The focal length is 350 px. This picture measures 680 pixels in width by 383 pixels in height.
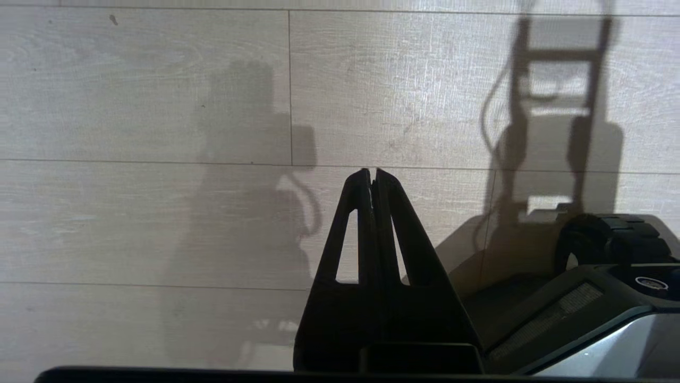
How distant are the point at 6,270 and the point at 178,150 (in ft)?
1.165

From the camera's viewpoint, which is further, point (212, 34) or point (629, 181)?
point (629, 181)

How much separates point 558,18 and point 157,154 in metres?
0.550

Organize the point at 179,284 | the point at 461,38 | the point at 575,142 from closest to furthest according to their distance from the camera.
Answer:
the point at 461,38 → the point at 575,142 → the point at 179,284

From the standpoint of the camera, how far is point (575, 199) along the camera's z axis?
490mm

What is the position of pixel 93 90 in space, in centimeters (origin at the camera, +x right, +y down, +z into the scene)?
(-33.3, -13.8, 45.6)

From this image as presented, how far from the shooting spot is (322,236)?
0.508 meters

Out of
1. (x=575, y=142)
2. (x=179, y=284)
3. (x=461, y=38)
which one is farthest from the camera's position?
(x=179, y=284)

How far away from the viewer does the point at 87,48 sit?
1.447 feet

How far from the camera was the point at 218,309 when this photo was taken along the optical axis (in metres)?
0.548

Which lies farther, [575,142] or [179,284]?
[179,284]

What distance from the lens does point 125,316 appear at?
0.555 meters

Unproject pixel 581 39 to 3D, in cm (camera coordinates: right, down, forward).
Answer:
(29.8, -19.3, 42.9)

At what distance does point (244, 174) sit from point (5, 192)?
35.6cm

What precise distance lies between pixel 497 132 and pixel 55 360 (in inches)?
31.31

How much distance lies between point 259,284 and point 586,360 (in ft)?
1.363

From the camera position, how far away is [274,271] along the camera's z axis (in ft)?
1.729

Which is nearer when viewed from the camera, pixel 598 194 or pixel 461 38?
pixel 461 38

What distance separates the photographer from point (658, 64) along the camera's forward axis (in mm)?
436

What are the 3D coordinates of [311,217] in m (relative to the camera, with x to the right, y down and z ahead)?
(-0.046, 0.034, 0.501)

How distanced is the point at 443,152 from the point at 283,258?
278 mm

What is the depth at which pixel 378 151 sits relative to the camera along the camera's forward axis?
0.473 meters

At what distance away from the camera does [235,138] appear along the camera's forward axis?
0.471 metres
